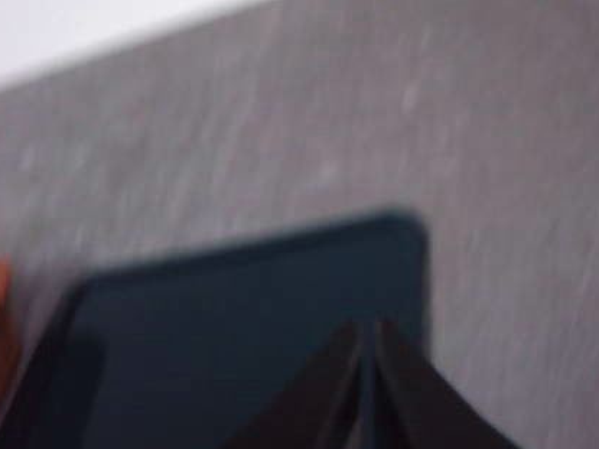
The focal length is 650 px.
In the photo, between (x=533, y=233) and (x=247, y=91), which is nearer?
(x=533, y=233)

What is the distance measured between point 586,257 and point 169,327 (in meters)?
0.25

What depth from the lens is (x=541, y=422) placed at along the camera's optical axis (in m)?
0.29

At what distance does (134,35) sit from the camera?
0.79m

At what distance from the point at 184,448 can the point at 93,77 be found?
0.53 m

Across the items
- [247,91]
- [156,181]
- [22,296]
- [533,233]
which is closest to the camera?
[533,233]

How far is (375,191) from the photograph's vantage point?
16.96 inches

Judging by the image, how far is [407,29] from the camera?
0.55 m

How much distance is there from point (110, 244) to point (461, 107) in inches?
11.15

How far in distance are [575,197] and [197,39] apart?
490 millimetres

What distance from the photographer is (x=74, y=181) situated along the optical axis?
61.5 cm

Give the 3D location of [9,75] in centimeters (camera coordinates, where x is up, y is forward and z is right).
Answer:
(18.8, 85.4, -36.2)

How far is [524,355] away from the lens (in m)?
0.31

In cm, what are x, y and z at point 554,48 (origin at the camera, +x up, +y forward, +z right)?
(12.7, 44.9, 18.3)

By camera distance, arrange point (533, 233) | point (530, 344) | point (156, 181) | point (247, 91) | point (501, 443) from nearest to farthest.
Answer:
1. point (501, 443)
2. point (530, 344)
3. point (533, 233)
4. point (156, 181)
5. point (247, 91)

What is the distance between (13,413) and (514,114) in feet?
1.21

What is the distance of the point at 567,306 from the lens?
317mm

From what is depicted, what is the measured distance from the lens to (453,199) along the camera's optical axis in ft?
1.30

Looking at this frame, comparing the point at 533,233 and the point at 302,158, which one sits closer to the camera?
the point at 533,233

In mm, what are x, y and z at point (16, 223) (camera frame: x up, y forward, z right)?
(2, 606, -247)

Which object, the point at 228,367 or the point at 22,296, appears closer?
the point at 228,367

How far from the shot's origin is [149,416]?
1.239ft

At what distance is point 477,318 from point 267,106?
0.977 ft
